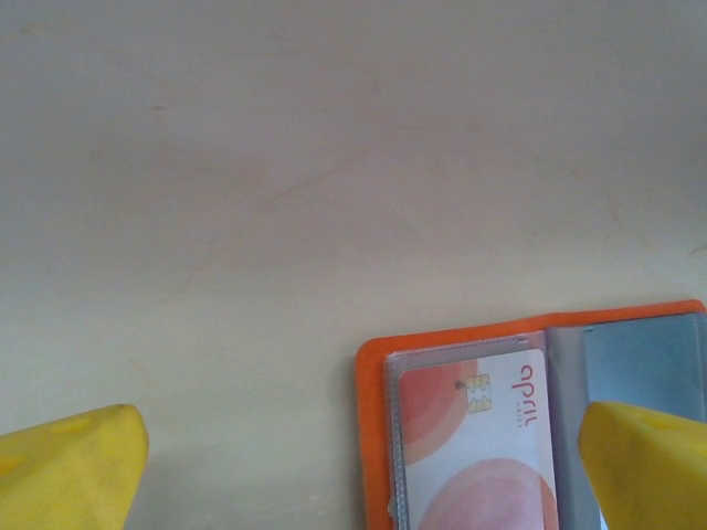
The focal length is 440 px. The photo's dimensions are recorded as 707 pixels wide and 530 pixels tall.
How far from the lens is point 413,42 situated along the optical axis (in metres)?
0.15

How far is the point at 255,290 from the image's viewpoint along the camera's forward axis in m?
0.14

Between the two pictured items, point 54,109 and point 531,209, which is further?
point 531,209

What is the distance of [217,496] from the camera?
0.438ft

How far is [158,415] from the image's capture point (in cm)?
13.1

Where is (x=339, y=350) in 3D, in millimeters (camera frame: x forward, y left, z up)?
(143, 5, -28)

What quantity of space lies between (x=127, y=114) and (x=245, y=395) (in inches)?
3.73

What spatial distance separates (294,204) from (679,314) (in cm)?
15.4

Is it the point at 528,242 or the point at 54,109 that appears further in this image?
the point at 528,242

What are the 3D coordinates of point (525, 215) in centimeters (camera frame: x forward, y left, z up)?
(16.0, -6.3, 1.8)

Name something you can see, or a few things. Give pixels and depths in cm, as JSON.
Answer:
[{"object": "red-dotted card", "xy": [470, 441], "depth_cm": 13.7}]

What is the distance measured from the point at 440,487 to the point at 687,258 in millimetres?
136

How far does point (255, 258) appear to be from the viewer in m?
0.14

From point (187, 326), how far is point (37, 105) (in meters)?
0.08

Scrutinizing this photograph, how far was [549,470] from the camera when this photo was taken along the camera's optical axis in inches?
5.67

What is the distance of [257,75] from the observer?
14.1cm

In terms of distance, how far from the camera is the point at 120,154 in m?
0.13
